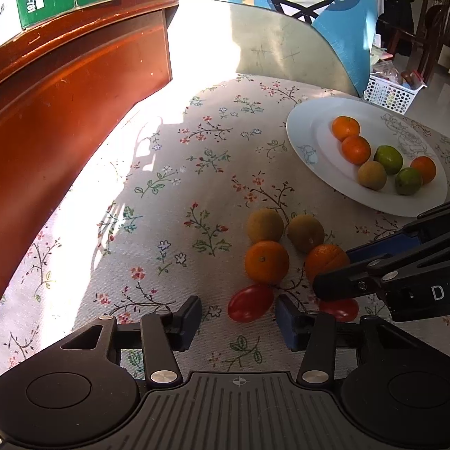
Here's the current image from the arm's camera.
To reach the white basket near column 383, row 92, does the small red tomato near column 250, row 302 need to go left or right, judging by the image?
Right
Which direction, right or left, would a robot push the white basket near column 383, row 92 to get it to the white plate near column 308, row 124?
Left
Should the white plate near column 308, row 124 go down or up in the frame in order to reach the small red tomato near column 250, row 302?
Down
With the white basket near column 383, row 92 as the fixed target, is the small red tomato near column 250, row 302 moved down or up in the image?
Up
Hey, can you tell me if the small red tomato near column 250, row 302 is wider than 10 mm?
Yes
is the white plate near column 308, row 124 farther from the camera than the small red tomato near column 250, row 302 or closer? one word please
Farther
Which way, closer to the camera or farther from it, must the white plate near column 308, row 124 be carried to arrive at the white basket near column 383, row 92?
Farther
